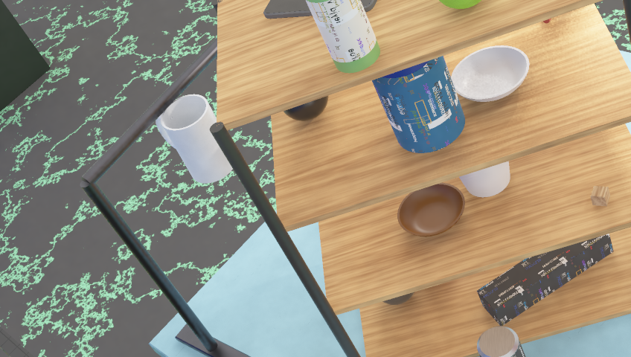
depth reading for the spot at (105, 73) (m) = 3.59
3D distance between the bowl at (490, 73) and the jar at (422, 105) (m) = 0.16
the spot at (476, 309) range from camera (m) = 1.39
